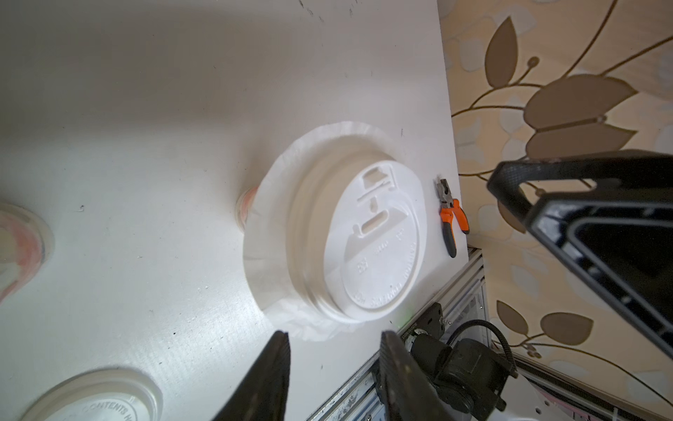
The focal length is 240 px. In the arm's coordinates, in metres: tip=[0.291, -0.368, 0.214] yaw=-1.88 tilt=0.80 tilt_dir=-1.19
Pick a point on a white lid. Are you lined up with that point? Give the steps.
White lid: at (375, 247)
Spot straight below the gripper: (302, 319)
Offset right in the picture ≈ 0.036 m
Offset up in the picture ≈ 0.031 m
Picture right, in the arm's axes = (cos(yaw), sin(yaw)) = (cos(-1.88), sin(-1.88)) = (-0.304, -0.953)
Picture up, in the arm's axes = (-sin(yaw), cos(yaw)) = (0.953, -0.304)
Move = offset right · picture right + offset up · picture up = 0.036 · (-0.304, -0.953) + 0.031 · (0.953, -0.304) = (0.019, -0.044) m
Goal = tip + move = (0.291, -0.368) + (0.019, -0.044) = (0.310, -0.412) m
Distance to move = √(0.019² + (-0.044)²) = 0.048 m
Lined up (within 0.02 m)? 0.048 ≥ 0.02, so no
